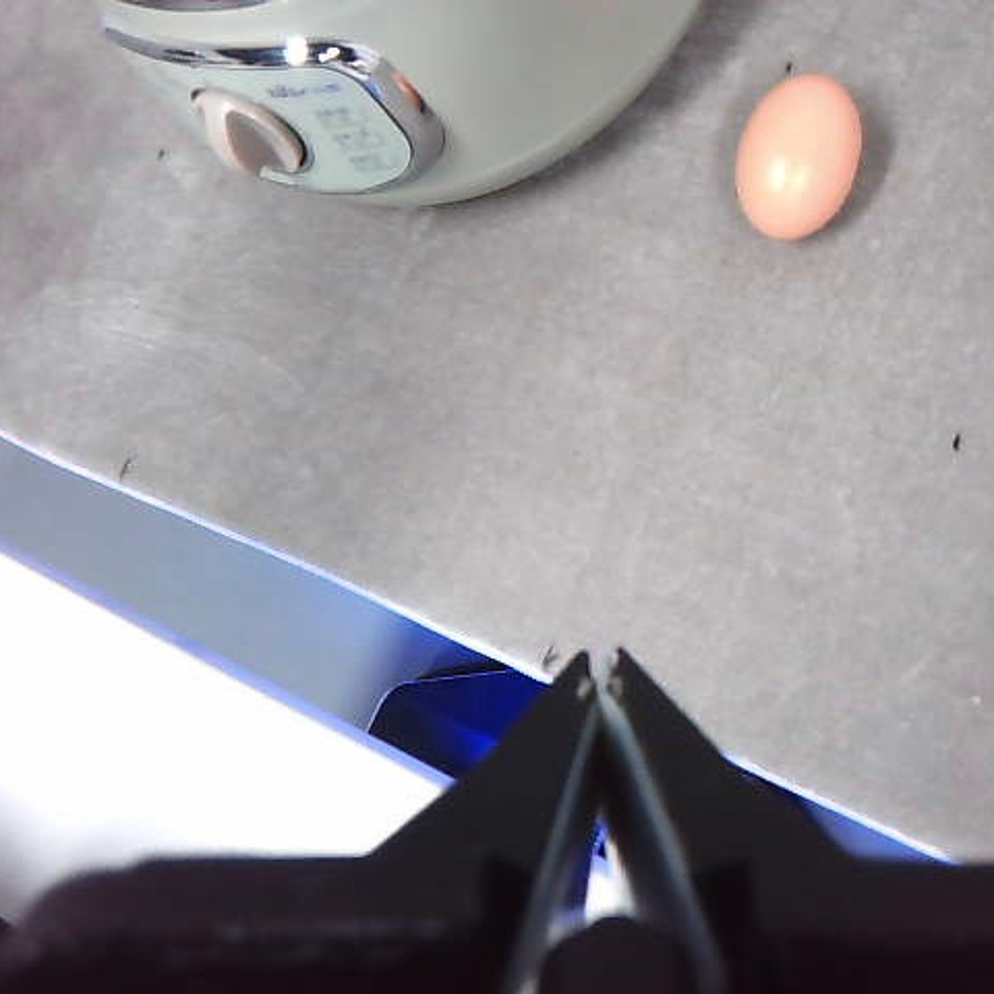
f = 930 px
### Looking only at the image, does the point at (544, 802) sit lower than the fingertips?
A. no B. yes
B

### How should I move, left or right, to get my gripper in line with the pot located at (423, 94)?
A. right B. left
B

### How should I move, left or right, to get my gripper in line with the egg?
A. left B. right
B

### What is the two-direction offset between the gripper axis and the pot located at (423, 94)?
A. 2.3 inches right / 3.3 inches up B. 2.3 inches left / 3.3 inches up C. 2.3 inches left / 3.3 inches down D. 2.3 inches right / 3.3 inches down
B

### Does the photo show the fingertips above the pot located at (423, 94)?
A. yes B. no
B

